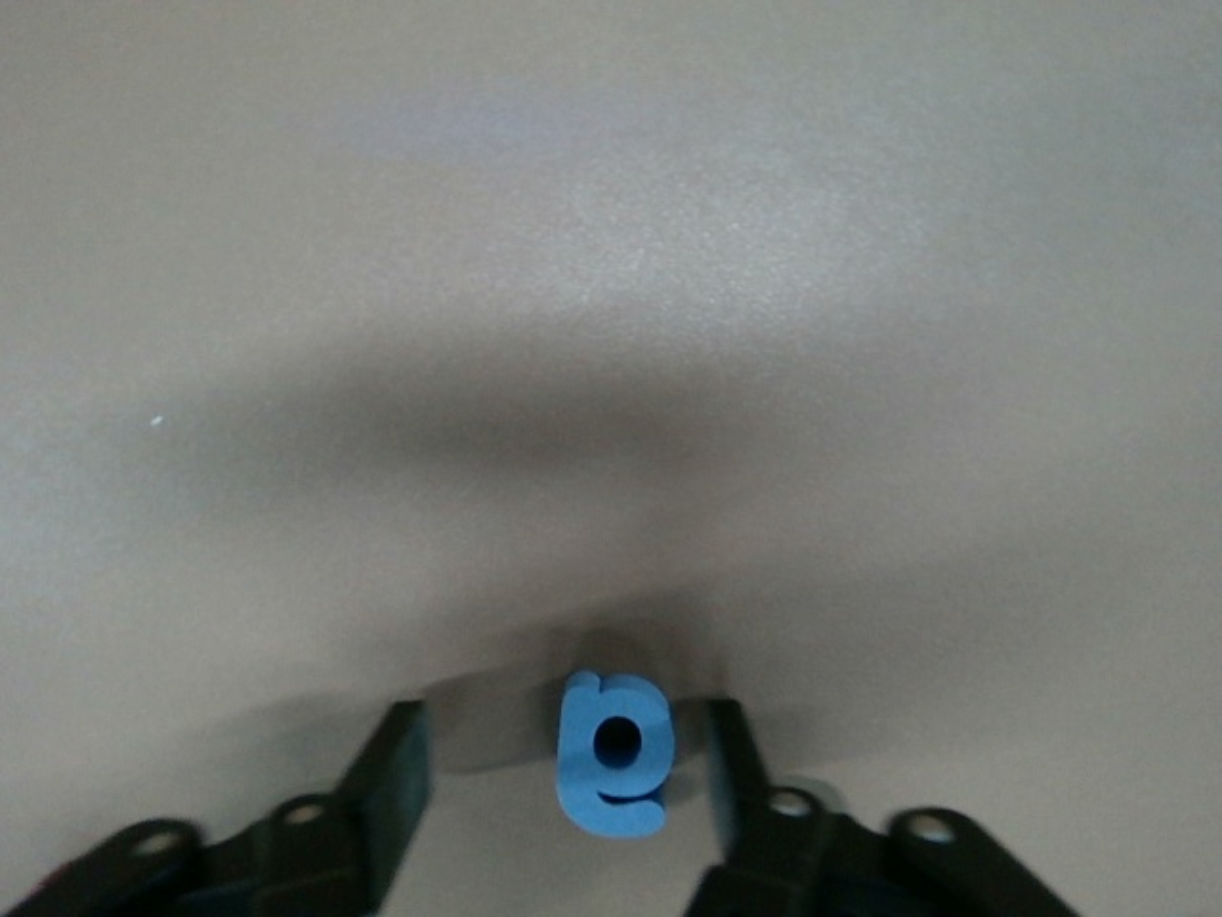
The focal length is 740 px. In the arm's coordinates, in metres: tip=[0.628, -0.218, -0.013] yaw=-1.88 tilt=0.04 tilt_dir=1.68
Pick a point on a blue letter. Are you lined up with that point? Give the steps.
Blue letter: pixel (617, 734)
Going straight down, the gripper lands at: (566, 730)
Offset right in the image ≈ 0.011 m
Offset up in the image ≈ 0.004 m
Image right, in the arm's axes = (cos(yaw), sin(yaw)) = (cos(-1.88), sin(-1.88)) = (-0.304, -0.953)
Image up, in the arm's axes = (-sin(yaw), cos(yaw)) = (0.953, -0.304)
Move = offset right * image right + offset up * image up = 0.011 * (-0.304, -0.953) + 0.004 * (0.953, -0.304) = (0.000, -0.012) m
Goal = tip + move = (0.628, -0.218) + (0.000, -0.012) = (0.628, -0.230) m
Distance to move = sqrt(0.000^2 + (-0.012)^2) = 0.012 m
Lined up (within 0.02 m)? 0.012 < 0.02, so yes
